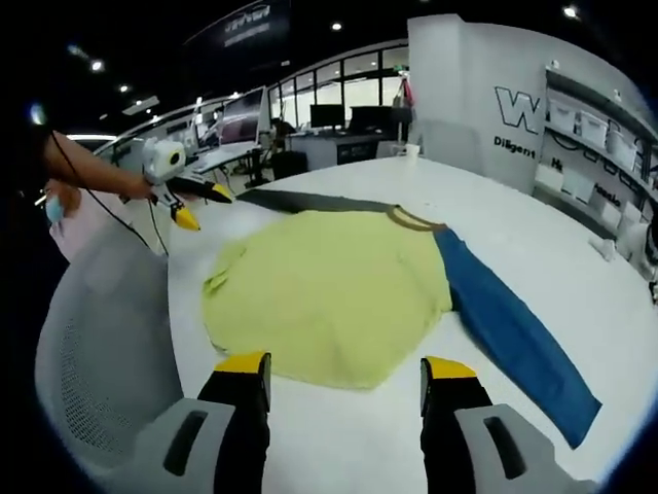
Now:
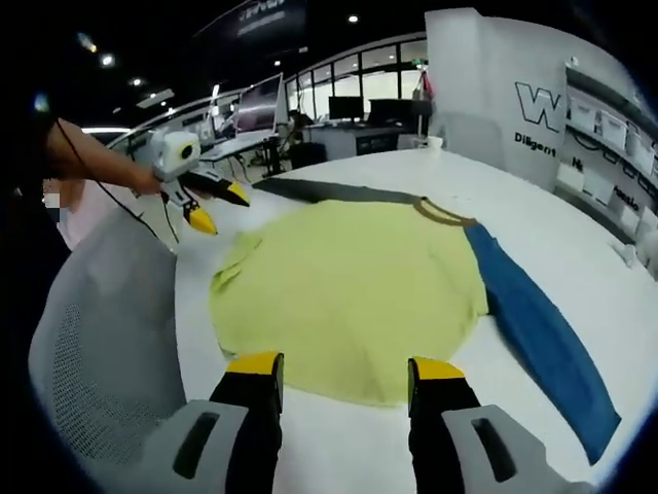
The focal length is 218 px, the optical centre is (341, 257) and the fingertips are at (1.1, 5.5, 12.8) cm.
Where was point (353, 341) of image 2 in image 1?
[331, 336]
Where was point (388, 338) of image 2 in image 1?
[361, 334]
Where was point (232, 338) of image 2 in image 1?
[223, 335]
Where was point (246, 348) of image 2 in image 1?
[235, 346]
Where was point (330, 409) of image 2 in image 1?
[311, 393]
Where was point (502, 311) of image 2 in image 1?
[466, 307]
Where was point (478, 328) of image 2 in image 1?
[442, 323]
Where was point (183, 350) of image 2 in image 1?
[178, 346]
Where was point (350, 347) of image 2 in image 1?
[328, 341]
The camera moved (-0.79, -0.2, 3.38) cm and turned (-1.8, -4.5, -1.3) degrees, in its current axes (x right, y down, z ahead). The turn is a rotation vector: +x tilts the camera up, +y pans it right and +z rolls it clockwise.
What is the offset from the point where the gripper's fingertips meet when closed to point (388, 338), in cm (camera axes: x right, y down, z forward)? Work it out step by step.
In image 1: (361, 334)
Lens distortion: too large to triangulate
Depth by eye ≈ 19.4 cm
Right of the camera ≈ 4.4 cm
Down from the camera ≈ 7.6 cm
Offset = (right, down, depth) - fingertips = (4.4, 7.6, 19.4) - (1.1, 5.5, 12.8) = (3.3, 2.1, 6.6) cm
Would the fingertips close on that exact spot? no
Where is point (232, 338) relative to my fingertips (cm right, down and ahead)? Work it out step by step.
In image 1: (223, 335)
Lens distortion: too large to triangulate
Depth by eye ≈ 19.9 cm
Right of the camera ≈ -11.5 cm
Down from the camera ≈ 8.5 cm
Offset = (right, down, depth) - fingertips = (-11.5, 8.5, 19.9) - (1.1, 5.5, 12.8) = (-12.6, 3.0, 7.1) cm
Would the fingertips close on that exact spot? no
